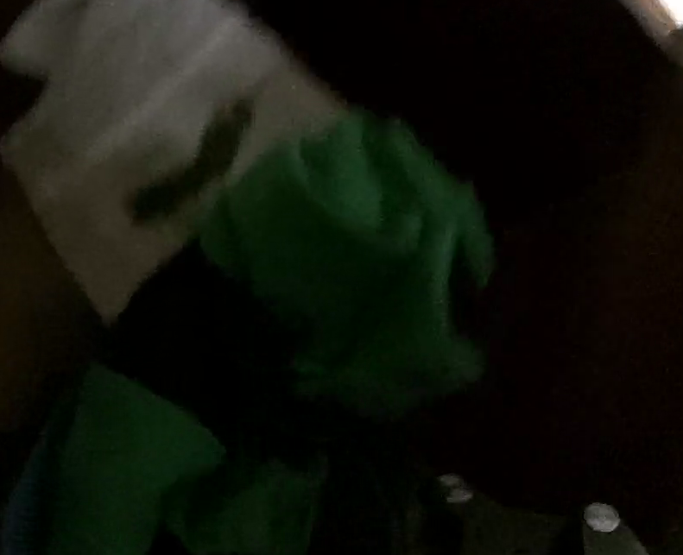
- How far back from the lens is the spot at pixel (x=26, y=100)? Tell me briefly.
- About 104 mm from the camera.
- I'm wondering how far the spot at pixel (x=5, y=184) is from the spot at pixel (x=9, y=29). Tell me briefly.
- About 44 mm, straight-line.
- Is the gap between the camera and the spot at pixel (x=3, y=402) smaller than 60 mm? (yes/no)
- No.
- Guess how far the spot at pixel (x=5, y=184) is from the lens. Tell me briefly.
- Estimated at 101 mm.
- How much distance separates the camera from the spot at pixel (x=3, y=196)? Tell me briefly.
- Roughly 100 mm from the viewpoint.
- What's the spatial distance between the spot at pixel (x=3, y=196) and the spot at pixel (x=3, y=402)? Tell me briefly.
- Close to 48 mm.
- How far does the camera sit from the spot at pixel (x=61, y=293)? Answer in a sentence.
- It's about 104 mm away.
